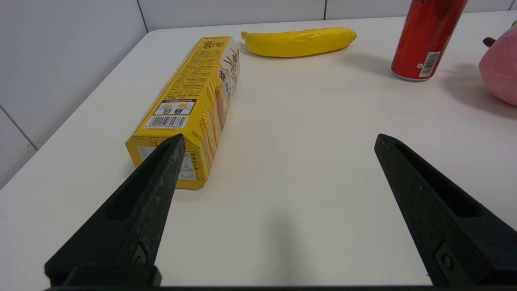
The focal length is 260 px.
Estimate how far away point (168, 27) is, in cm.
59.8
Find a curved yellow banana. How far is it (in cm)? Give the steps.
Position in the image: (299, 41)
Endpoints: (245, 45), (353, 40)
Span in pixels = √((353 − 245)² + (45 − 40)²) = 108 px
Physical span ≈ 18.2 cm
Depth = focal length × physical span ÷ span in pixels = 260 × 18.2 ÷ 108 = 43.8 cm
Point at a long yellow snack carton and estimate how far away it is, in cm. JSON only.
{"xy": [194, 105], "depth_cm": 22.0}
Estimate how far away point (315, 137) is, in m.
0.278
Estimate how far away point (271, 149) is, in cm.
26.7
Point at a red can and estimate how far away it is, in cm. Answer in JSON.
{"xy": [426, 38], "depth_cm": 31.8}
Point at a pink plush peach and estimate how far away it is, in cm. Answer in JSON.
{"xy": [501, 68], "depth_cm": 28.1}
